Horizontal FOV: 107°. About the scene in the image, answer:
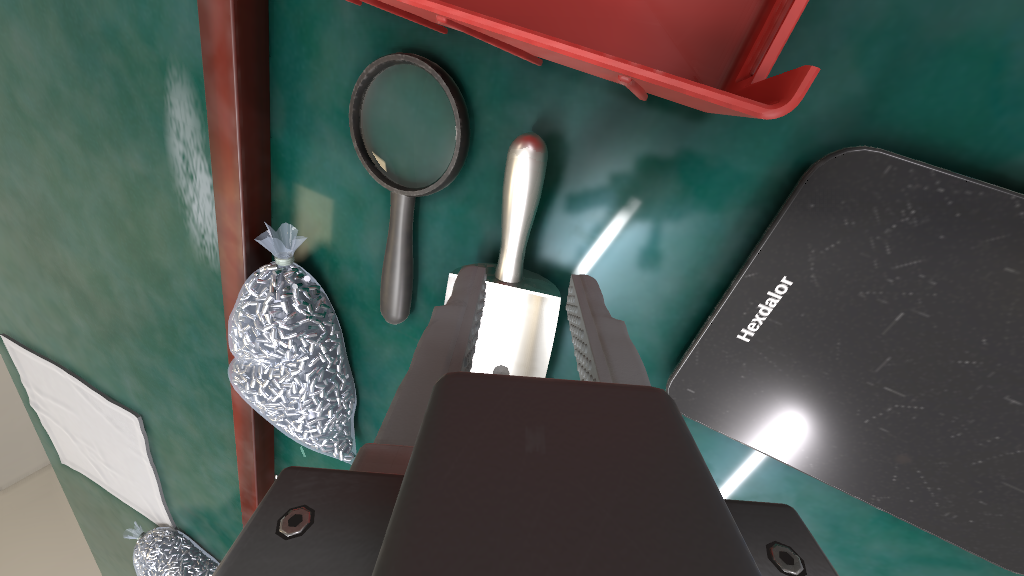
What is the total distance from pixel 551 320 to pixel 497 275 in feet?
0.152

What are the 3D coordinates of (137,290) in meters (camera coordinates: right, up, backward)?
(-0.435, -0.003, -0.447)

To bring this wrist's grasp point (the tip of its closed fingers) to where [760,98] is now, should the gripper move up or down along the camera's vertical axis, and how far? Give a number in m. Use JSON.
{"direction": "up", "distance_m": 0.054}

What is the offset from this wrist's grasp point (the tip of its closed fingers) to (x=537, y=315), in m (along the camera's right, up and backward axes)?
(0.011, -0.019, -0.097)

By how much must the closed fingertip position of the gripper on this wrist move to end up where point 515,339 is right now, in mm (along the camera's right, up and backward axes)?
(-4, -38, -115)

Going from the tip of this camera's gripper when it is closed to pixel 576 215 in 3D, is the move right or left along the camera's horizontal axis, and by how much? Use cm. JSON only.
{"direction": "right", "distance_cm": 3.3}

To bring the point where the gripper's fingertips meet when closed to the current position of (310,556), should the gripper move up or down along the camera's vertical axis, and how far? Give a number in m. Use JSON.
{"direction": "down", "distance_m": 0.034}

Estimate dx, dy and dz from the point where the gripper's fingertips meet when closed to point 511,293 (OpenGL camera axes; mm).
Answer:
(-7, -4, -103)

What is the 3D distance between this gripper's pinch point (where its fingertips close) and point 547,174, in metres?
0.097

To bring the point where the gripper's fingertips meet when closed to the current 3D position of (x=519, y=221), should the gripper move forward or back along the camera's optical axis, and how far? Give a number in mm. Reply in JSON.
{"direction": "forward", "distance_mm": 49}

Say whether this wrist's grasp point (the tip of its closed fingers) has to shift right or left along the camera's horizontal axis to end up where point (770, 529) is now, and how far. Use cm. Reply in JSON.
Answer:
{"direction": "right", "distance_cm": 3.1}

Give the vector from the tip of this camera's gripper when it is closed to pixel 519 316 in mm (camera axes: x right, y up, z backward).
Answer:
(-1, -20, -106)

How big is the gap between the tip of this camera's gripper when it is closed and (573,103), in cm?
11.6

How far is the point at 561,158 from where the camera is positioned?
0.748 feet

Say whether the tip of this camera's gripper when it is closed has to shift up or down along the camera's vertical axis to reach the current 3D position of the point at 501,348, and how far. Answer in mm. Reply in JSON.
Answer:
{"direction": "down", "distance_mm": 46}

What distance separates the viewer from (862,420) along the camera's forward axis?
208 millimetres

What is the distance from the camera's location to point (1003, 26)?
15.2 centimetres

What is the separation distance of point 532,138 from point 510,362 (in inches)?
6.50

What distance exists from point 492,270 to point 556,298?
1.86 inches

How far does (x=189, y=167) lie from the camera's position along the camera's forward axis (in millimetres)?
339
